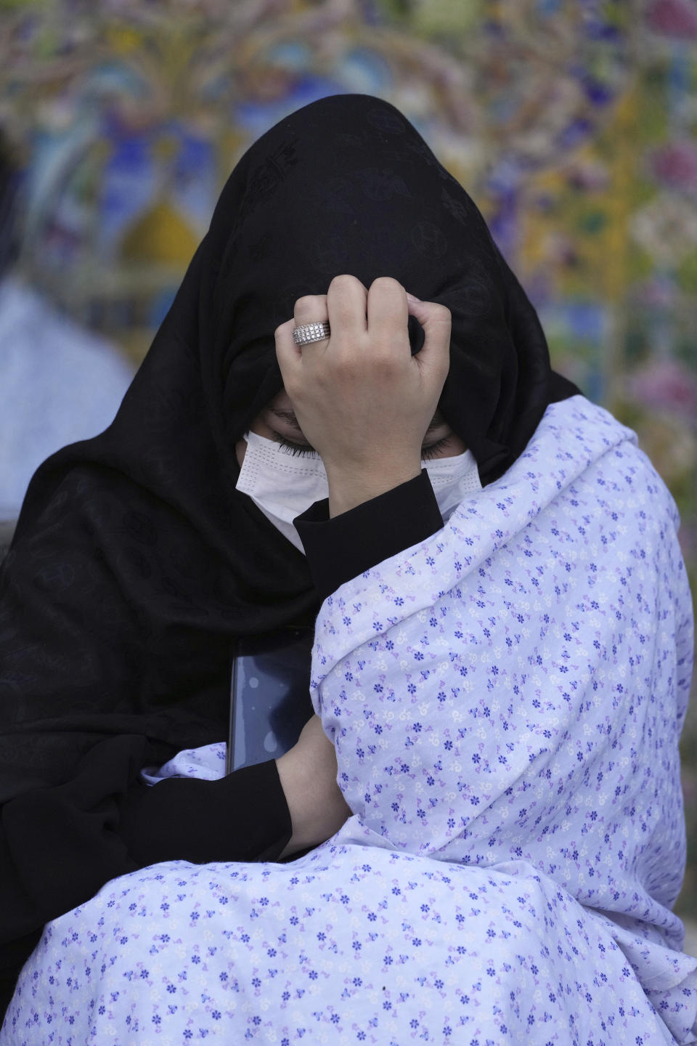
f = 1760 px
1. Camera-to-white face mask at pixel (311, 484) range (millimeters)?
943 millimetres
